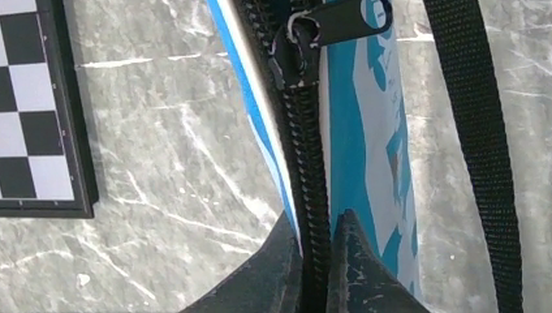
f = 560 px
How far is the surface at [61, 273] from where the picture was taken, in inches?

Roughly 20.4 in

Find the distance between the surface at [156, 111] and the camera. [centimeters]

Roughly 43.9 cm

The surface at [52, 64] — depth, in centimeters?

Roughly 44.0 cm

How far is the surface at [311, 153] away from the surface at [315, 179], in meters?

Roughly 0.005 m

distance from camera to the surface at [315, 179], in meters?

Roughly 0.106 m

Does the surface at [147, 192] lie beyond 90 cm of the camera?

No

